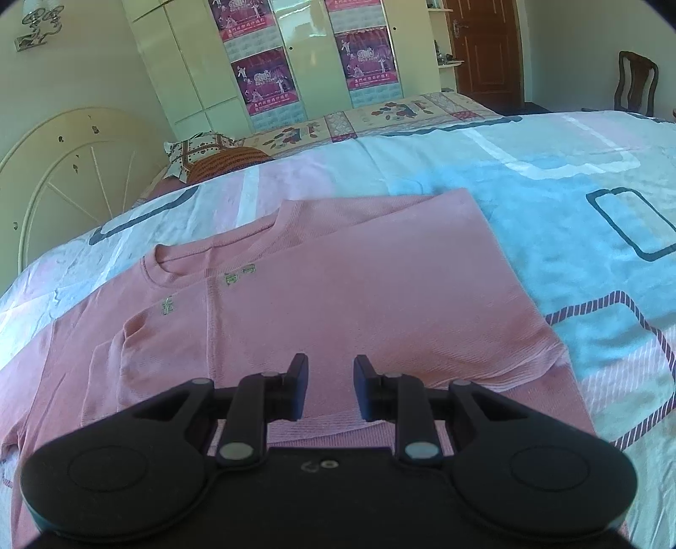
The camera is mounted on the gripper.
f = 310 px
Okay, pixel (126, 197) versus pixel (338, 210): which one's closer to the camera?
pixel (338, 210)
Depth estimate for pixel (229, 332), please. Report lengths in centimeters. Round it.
23
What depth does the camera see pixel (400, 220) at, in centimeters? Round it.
27
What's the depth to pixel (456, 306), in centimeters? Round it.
19
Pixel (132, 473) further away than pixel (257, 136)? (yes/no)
no
